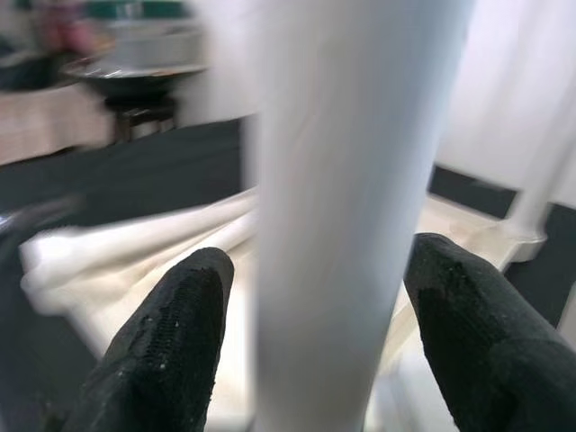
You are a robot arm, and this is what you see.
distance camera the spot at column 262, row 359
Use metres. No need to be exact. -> Approx. 0.09 m
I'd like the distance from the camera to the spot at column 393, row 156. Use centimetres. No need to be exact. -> Approx. 6 cm
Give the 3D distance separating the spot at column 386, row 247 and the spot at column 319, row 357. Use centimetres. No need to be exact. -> Approx. 3 cm
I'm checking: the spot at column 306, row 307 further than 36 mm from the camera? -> Yes
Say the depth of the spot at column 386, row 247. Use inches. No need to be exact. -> Approx. 3 in
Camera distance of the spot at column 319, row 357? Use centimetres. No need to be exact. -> Approx. 8 cm
